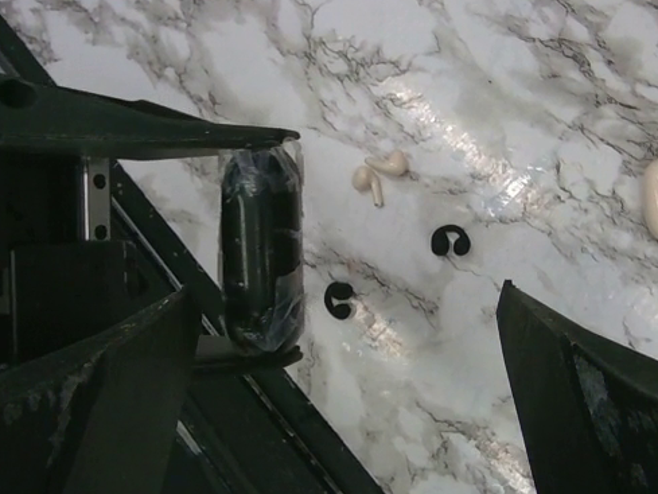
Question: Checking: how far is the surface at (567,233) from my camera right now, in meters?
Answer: 0.337

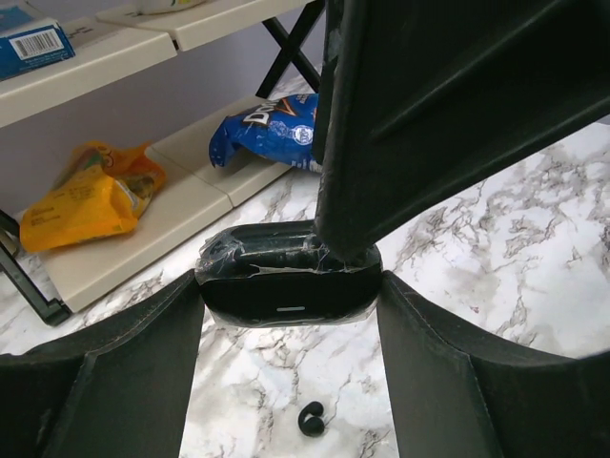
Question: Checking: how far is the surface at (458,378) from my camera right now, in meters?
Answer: 0.067

